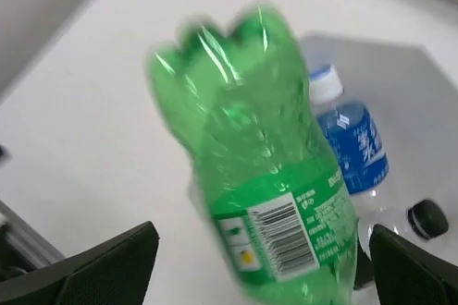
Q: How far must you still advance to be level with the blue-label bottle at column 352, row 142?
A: 15.2 centimetres
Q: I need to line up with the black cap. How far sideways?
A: 13.1 centimetres right
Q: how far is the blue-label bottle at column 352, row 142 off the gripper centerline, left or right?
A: 7.0 centimetres right
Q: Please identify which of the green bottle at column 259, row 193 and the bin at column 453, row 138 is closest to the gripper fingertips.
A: The green bottle
